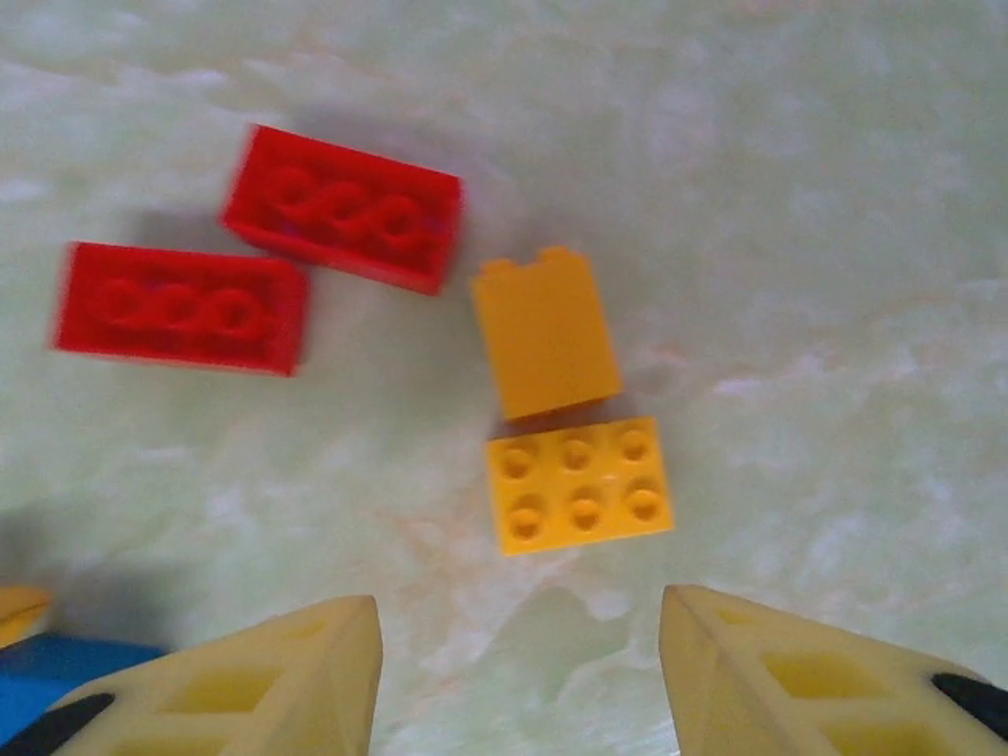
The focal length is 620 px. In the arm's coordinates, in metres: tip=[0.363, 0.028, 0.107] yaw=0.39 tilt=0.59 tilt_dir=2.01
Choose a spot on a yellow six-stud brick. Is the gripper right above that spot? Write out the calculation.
Yellow six-stud brick: at (578, 484)
Where the gripper would land: (527, 556)
Gap right in the image ≈ 0.015 m
Gap up in the image ≈ 0.019 m
Image right, in the arm's axes = (cos(yaw), sin(yaw)) = (cos(0.39), sin(0.39)) = (0.925, 0.380)
Image up, in the arm's axes = (-sin(yaw), cos(yaw)) = (-0.380, 0.925)
Move = gap right × image right + gap up × image up = 0.015 × (0.925, 0.380) + 0.019 × (-0.380, 0.925) = (0.007, 0.023) m
New position = tip + move = (0.363, 0.028) + (0.007, 0.023) = (0.370, 0.051) m
Length of the move = √(0.007² + 0.023²) = 0.024 m
Lined up (within 0.02 m)? 0.024 ≥ 0.02, so no
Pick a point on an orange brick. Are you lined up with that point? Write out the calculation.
Orange brick: at (547, 334)
Where the gripper would land: (527, 556)
Gap right in the image ≈ 0.008 m
Gap up in the image ≈ 0.058 m
Image right, in the arm's axes = (cos(yaw), sin(yaw)) = (cos(0.39), sin(0.39)) = (0.925, 0.380)
Image up, in the arm's axes = (-sin(yaw), cos(yaw)) = (-0.380, 0.925)
Move = gap right × image right + gap up × image up = 0.008 × (0.925, 0.380) + 0.058 × (-0.380, 0.925) = (-0.015, 0.057) m
New position = tip + move = (0.363, 0.028) + (-0.015, 0.057) = (0.348, 0.085) m
Length of the move = √((-0.015)² + 0.057²) = 0.059 m
Lined up (within 0.02 m)? 0.059 ≥ 0.02, so no
